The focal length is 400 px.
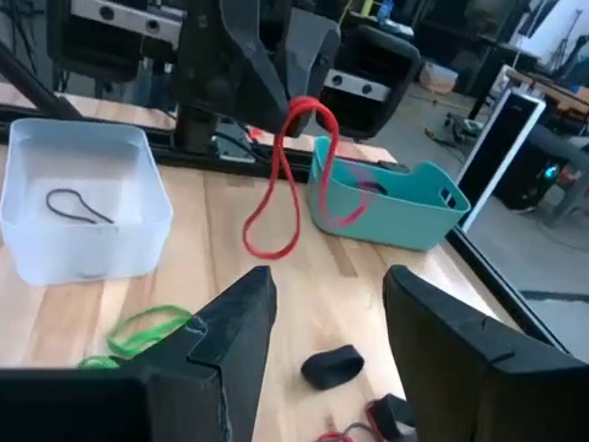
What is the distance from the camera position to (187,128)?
20.83 inches

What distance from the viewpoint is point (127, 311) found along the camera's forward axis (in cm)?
33.1

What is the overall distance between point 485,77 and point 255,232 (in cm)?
476.3

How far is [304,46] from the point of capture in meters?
0.186

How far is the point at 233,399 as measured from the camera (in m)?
0.064

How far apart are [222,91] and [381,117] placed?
106 millimetres

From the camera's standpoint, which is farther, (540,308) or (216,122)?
(540,308)

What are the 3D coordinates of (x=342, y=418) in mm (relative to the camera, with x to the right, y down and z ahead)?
(37, 151, 306)

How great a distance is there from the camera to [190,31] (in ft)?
0.581

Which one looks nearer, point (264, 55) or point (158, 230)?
point (264, 55)

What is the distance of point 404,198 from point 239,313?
1.870 feet

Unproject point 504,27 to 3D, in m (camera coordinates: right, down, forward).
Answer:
(2.067, -1.898, 3.851)

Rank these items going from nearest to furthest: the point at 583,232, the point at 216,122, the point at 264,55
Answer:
the point at 264,55
the point at 216,122
the point at 583,232

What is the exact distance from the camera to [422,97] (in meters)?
4.884

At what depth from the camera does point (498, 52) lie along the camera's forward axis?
3.958 metres

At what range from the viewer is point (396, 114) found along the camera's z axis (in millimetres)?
3823

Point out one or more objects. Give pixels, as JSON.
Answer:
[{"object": "red rubber band", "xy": [279, 195]}]

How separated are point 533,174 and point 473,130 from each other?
4.152 ft
